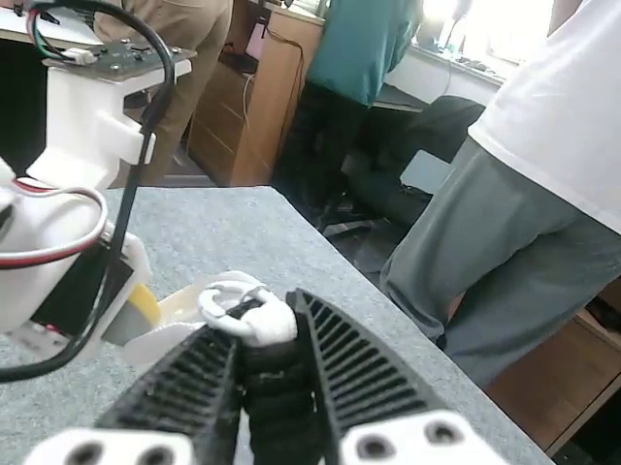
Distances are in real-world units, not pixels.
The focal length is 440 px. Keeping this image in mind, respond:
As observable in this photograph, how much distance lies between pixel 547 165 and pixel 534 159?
22 mm

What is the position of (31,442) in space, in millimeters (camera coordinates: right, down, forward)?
(-204, 161, 328)

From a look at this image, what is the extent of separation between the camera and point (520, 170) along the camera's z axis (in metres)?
0.694

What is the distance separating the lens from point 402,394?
0.089 metres

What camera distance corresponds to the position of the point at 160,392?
88 mm

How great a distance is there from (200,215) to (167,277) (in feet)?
0.532

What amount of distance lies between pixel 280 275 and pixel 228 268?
75mm

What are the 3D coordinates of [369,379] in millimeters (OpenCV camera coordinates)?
(14, 32, 94)

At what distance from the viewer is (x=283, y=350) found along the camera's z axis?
116mm

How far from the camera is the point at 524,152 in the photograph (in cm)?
68.9

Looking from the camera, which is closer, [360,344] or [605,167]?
[360,344]

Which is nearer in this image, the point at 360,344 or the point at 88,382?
the point at 360,344

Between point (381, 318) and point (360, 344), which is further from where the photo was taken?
point (381, 318)

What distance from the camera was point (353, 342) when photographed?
104mm

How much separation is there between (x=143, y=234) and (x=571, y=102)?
2.044 ft

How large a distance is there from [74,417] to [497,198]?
678mm

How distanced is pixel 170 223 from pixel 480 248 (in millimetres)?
535

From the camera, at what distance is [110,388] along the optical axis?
38.7 centimetres

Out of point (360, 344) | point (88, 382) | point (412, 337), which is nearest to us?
point (360, 344)

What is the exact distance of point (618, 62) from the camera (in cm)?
57.9

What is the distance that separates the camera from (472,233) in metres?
0.799

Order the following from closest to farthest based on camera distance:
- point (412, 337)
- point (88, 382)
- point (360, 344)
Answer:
point (360, 344) < point (88, 382) < point (412, 337)

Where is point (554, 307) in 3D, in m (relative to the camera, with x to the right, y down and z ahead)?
(0.446, 0.145, 0.791)
